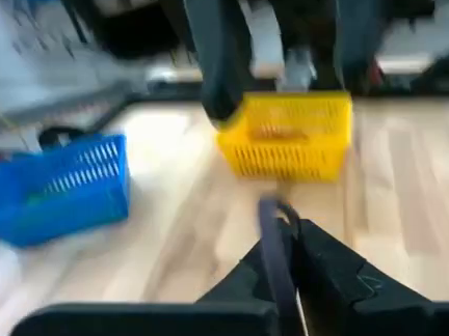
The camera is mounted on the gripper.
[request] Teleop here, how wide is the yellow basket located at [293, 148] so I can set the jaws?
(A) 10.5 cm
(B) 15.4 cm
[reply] B
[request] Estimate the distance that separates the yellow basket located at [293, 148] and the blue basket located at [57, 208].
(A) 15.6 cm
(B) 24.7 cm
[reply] B
